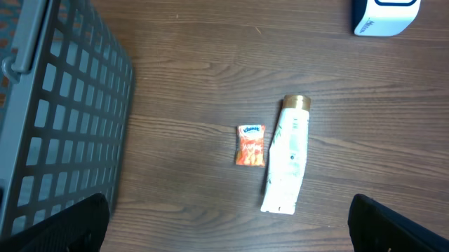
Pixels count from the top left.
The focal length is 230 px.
- Dragging a cursor across the photo from the right edge to the left edge, which would it pass first, the white tube or the white barcode scanner?
A. the white barcode scanner B. the white tube
- A
- As a shutter curtain closes across the frame starting from the right, which is hidden last, the gold cap at (295, 101) or the white barcode scanner?
A. the white barcode scanner B. the gold cap
- B
- Which way should the gold cap at (295, 101) slide to get farther from the centre of the photo, left or right?
A. right B. left
- A
